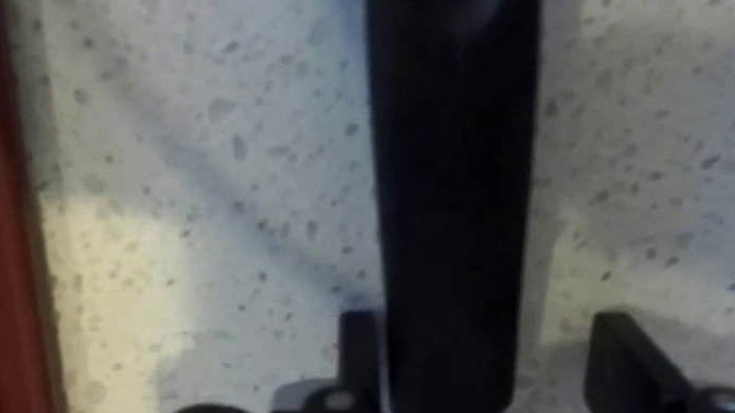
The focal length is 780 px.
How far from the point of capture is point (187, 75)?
0.454 ft

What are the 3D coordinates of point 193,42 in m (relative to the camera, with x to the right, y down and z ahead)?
(-0.030, -0.028, 0.136)

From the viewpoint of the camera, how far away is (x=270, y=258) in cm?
15.6

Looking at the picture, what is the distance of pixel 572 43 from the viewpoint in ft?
0.472

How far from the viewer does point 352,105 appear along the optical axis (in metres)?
0.144

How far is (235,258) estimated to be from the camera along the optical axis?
155 millimetres

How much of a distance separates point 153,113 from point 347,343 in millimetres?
55

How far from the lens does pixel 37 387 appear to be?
0.154 m

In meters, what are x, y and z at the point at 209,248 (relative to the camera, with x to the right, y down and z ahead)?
(-0.031, 0.008, 0.154)

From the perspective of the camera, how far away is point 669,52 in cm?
14.7

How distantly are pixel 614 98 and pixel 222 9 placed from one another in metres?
0.073

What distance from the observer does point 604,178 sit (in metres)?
0.157

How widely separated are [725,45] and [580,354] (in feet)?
0.230

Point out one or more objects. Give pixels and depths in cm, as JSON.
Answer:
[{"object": "black spatula", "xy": [454, 169], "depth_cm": 12.8}]

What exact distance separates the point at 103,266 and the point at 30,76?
0.039m

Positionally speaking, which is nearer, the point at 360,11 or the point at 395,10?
the point at 395,10
